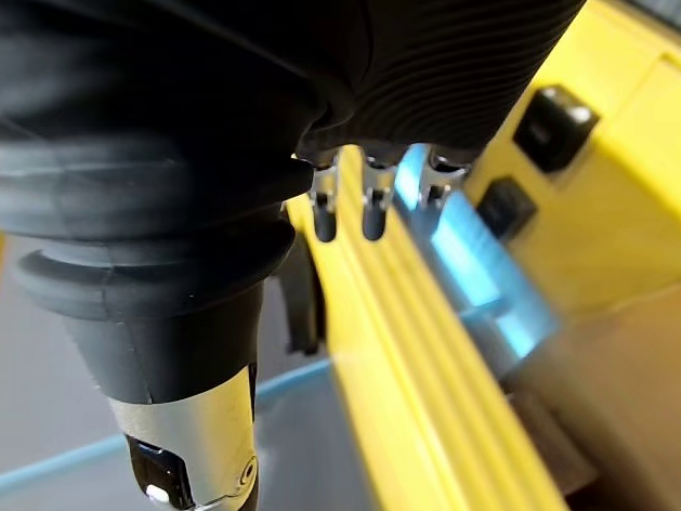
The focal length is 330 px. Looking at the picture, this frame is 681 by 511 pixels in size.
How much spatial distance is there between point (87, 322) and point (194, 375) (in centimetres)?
2.2

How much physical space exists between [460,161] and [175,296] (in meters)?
0.10

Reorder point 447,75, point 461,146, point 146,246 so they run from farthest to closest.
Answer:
point 461,146 → point 447,75 → point 146,246

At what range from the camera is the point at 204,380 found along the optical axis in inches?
2.70

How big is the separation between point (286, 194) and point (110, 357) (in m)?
0.05

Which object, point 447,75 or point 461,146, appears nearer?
point 447,75

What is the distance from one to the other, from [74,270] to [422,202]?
0.15m

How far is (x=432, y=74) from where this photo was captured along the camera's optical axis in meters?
0.07

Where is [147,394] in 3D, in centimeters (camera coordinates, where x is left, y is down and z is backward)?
(3.9, 2.9, -6.5)

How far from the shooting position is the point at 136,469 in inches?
3.09

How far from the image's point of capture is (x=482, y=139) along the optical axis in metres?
0.10

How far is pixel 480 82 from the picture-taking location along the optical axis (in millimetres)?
76

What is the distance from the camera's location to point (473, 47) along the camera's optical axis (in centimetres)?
6.7

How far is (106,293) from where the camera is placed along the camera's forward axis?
52mm

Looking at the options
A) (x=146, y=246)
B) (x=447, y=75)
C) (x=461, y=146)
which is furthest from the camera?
(x=461, y=146)

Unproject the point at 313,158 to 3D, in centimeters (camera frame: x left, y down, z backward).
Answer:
(1.0, -3.6, -12.2)

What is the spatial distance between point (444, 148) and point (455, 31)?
0.154 feet

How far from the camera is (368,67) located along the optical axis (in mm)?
66

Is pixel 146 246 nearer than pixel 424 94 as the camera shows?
Yes

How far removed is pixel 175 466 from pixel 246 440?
0.062ft

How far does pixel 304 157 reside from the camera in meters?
0.12

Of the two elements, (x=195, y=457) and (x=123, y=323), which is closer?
(x=123, y=323)

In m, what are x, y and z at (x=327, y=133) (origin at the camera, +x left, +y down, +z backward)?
(0.003, -0.033, -0.090)
